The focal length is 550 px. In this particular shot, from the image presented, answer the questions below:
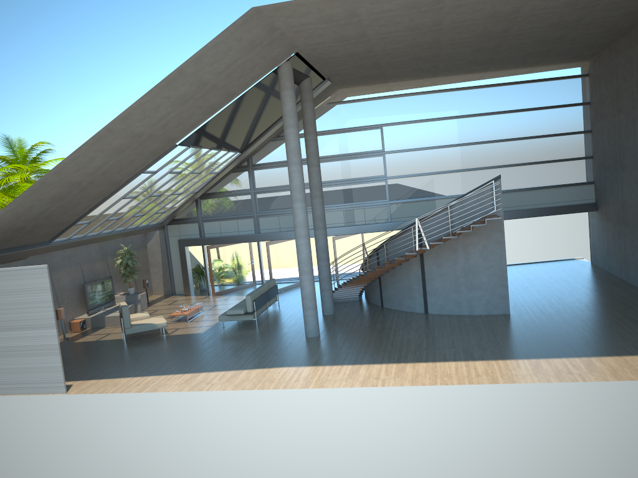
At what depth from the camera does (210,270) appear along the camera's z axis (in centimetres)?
2120

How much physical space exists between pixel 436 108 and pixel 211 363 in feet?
39.2

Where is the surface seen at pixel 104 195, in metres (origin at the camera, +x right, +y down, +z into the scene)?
(-5.66, -1.15, 14.61)

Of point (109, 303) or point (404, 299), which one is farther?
point (109, 303)

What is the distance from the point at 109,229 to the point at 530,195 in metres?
14.4

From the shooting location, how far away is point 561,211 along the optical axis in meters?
19.3

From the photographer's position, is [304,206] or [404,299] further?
[404,299]

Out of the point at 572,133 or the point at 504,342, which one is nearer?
the point at 504,342

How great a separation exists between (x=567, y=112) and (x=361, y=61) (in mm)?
8507

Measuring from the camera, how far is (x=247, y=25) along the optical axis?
1048 cm

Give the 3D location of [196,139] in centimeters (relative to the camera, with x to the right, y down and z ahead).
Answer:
(-327, -267, 1475)

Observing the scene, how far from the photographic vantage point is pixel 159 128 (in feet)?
41.2

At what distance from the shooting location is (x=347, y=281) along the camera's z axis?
52.4 ft

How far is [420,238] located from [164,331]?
26.5 feet

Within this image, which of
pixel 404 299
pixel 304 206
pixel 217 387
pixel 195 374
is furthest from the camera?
pixel 404 299

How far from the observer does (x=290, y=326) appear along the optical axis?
15.5 m

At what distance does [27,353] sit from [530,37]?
14.3 meters

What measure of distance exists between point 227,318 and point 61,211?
17.4 feet

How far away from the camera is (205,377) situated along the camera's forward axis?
38.7 ft

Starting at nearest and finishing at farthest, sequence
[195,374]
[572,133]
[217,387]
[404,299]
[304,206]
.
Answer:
[217,387]
[195,374]
[304,206]
[404,299]
[572,133]

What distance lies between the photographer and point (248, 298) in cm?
1580

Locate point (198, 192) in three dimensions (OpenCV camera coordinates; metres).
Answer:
(-4.45, -1.71, 20.40)

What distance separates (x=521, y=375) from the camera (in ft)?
33.2
